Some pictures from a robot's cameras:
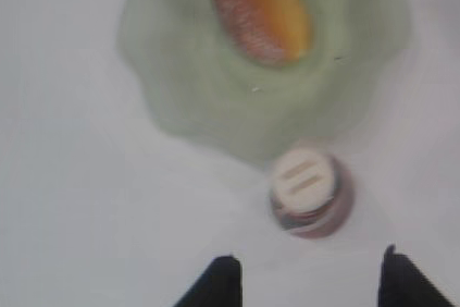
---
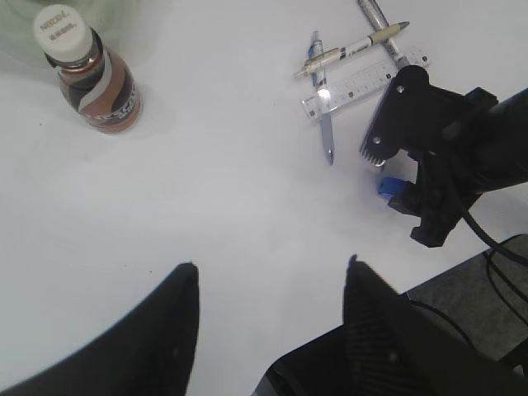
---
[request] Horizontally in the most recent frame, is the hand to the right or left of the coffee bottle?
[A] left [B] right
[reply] [B]
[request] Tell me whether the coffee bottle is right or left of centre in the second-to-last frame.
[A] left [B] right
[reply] [B]
